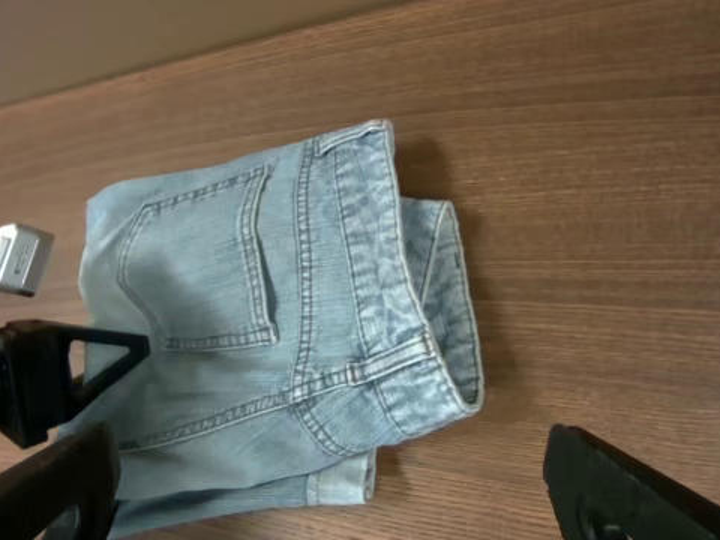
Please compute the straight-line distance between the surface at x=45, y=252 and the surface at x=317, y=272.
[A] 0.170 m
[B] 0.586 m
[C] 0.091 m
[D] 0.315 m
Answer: [A]
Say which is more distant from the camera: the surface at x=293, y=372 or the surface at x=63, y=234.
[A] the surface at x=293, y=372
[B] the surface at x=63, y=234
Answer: [B]
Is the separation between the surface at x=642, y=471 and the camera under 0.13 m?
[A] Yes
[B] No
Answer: [A]
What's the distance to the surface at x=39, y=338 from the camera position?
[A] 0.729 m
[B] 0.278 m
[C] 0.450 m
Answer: [B]
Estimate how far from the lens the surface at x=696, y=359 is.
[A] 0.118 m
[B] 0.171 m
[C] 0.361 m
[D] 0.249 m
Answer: [D]
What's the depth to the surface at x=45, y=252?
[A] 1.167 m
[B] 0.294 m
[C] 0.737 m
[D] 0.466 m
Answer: [B]
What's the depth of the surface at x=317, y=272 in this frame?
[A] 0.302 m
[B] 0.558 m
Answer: [A]
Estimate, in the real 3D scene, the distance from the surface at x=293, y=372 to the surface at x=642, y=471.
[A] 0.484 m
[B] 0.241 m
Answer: [B]
